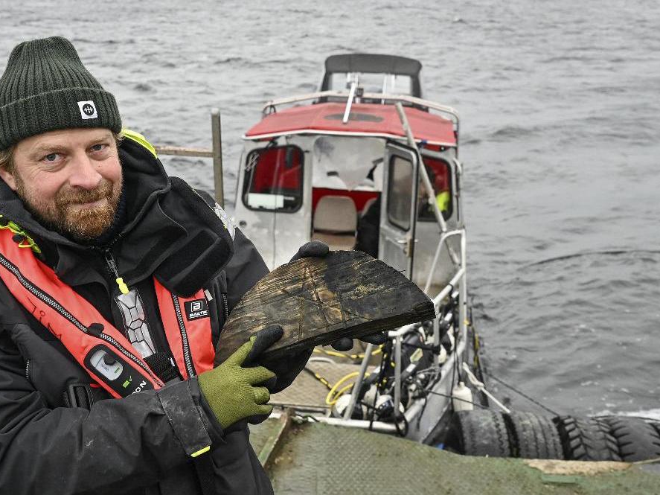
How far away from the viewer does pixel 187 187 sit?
2347 millimetres

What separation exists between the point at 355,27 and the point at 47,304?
1250 inches

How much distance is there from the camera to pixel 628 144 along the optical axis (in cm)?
2048

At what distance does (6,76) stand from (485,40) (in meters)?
30.4

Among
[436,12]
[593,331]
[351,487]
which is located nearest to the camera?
[351,487]

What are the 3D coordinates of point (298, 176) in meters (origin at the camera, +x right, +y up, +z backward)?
(-0.37, 0.83, -9.24)

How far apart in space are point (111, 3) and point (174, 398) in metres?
37.7

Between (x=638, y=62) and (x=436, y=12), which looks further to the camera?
(x=436, y=12)

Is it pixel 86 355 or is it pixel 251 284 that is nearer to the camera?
pixel 86 355

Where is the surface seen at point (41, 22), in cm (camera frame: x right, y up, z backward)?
(-1101, 858, -2987)

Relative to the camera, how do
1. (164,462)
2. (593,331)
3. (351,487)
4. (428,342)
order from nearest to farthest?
1. (164,462)
2. (351,487)
3. (428,342)
4. (593,331)

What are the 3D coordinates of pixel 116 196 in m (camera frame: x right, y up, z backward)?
(-0.59, 0.14, -2.19)

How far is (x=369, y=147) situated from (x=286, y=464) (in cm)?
591

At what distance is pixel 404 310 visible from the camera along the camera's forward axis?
87.0 inches

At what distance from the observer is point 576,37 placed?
30.9 metres

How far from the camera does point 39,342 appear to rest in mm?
1969

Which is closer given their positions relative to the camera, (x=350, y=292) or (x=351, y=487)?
(x=350, y=292)

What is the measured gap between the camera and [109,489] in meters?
1.87

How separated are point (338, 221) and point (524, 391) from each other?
3.47 metres

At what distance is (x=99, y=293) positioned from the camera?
218 cm

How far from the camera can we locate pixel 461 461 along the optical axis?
4.41 metres

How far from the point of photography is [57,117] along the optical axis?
2096 mm

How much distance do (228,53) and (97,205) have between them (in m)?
27.0
